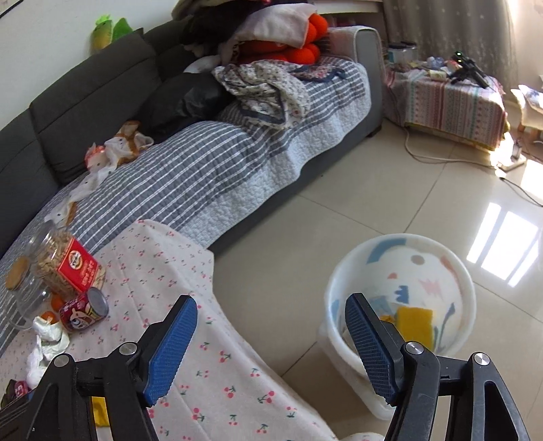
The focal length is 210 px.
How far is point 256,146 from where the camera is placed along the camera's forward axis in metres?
0.615

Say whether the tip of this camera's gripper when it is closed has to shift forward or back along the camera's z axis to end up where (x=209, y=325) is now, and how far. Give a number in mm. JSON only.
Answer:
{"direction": "forward", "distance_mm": 150}

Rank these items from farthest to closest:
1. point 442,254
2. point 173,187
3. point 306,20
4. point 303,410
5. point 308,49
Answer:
point 308,49 > point 306,20 > point 173,187 > point 442,254 > point 303,410

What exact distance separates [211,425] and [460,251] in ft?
2.429

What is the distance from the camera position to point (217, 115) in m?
0.679

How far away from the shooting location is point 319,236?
2.435 feet

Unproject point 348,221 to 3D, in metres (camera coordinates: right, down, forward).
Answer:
(0.246, -0.014, 0.756)

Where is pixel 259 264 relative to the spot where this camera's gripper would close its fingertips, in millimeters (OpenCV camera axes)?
(-37, 79, 596)

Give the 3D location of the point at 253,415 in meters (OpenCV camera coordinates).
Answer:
(-0.017, 0.187, 0.188)

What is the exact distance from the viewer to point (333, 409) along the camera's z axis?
15.76 inches

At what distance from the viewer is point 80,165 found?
2.352 ft

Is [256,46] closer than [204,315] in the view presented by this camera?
No

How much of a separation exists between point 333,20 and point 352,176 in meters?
1.477

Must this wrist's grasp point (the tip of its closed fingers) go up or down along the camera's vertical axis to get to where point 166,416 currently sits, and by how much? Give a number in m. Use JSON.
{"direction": "down", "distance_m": 0.176}

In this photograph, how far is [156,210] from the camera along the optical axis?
51.0 centimetres

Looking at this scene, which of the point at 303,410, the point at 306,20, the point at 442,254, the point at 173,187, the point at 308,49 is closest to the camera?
the point at 303,410

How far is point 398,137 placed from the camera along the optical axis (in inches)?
40.84

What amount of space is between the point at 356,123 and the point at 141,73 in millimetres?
914

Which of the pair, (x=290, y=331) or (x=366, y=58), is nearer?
(x=290, y=331)

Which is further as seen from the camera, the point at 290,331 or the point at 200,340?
the point at 290,331

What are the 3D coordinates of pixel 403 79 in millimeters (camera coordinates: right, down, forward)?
(687, -760, 959)

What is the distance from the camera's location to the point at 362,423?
35.9 centimetres

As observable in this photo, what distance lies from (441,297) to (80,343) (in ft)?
1.893

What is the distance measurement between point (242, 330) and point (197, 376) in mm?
375

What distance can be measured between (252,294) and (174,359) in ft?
1.961

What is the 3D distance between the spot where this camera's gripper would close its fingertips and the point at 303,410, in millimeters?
179

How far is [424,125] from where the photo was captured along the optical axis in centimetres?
96.4
